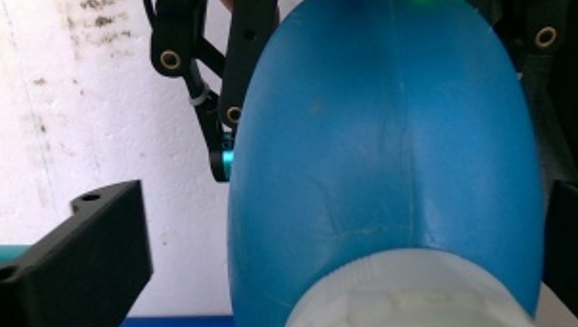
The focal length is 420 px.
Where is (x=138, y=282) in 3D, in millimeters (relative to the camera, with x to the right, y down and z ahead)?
(-34, 27, 93)

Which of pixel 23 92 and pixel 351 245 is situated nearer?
pixel 351 245

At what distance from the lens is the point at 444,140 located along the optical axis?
67mm

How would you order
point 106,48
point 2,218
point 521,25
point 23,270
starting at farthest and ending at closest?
point 2,218, point 106,48, point 521,25, point 23,270

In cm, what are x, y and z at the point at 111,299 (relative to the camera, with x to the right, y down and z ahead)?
(-3.5, 2.7, 8.2)

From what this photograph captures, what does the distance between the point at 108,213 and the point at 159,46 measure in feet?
0.20

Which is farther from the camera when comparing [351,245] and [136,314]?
[136,314]

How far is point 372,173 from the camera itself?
0.08 metres

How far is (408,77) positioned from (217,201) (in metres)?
0.25

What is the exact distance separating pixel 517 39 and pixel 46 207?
1.034 feet

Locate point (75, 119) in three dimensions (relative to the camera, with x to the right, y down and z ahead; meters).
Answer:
(-0.146, -0.030, 0.292)

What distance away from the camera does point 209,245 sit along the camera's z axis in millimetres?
313

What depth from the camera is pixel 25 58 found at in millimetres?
283

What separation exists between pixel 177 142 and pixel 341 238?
0.771 ft

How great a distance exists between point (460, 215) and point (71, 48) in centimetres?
28.4

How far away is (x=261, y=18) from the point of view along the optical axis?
12.0 cm

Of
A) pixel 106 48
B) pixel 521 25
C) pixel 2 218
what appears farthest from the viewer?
pixel 2 218

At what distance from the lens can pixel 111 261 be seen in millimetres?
82

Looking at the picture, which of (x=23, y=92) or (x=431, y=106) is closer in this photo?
(x=431, y=106)

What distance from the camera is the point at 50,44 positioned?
28.1 centimetres

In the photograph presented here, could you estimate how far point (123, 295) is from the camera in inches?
3.39

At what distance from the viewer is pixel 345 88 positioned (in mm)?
69

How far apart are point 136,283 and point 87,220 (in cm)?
2.3
